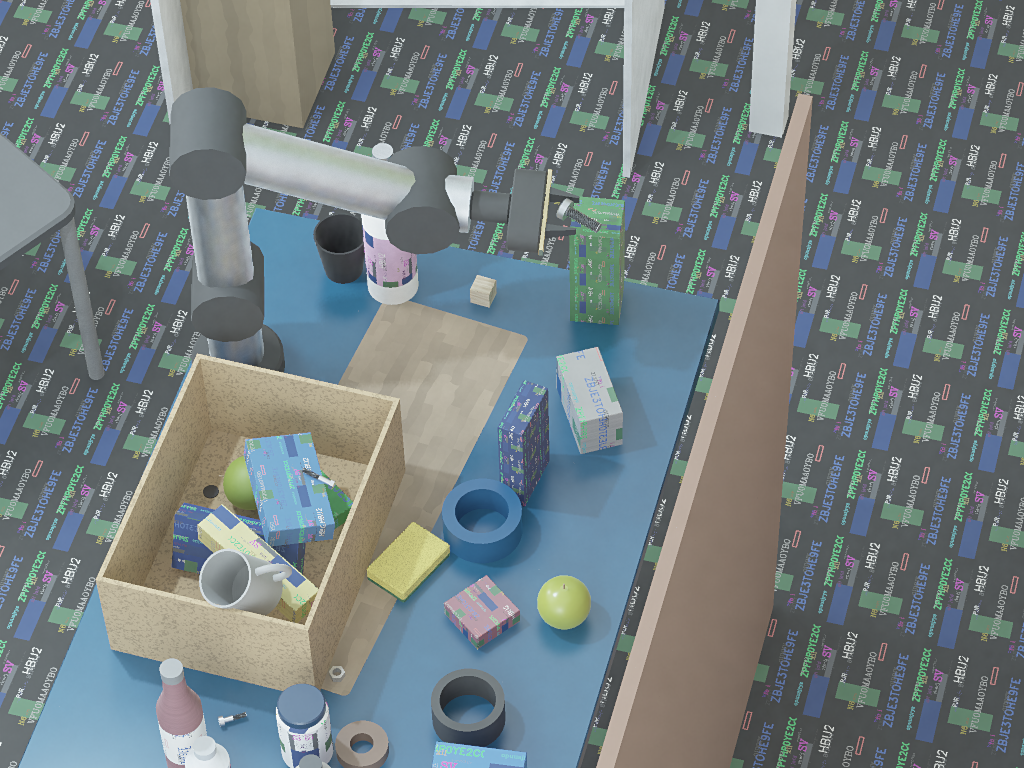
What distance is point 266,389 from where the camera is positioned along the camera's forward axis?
178.92 inches

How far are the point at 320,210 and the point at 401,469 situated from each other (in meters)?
1.469

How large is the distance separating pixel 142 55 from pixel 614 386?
1866mm

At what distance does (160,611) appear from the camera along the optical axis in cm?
432.0

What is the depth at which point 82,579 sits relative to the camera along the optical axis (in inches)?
215.70

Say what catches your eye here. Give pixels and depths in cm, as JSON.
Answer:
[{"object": "block", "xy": [483, 291], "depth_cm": 477.6}, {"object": "bottle", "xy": [178, 714], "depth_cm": 419.0}]

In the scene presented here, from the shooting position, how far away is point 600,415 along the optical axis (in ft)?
15.001

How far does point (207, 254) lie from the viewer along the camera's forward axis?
14.680 ft

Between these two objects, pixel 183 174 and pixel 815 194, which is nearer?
pixel 183 174

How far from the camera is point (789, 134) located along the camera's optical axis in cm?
437.3

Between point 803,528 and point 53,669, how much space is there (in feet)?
4.242

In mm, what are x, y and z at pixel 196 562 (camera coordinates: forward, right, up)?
(4483, -440, -249)

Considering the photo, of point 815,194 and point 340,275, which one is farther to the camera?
point 815,194

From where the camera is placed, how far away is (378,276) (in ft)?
15.609

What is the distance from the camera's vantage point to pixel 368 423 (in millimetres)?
4537

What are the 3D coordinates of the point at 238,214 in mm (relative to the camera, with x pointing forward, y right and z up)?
(4427, -376, 233)

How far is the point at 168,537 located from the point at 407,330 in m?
0.497

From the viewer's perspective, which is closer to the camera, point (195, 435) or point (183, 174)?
point (183, 174)
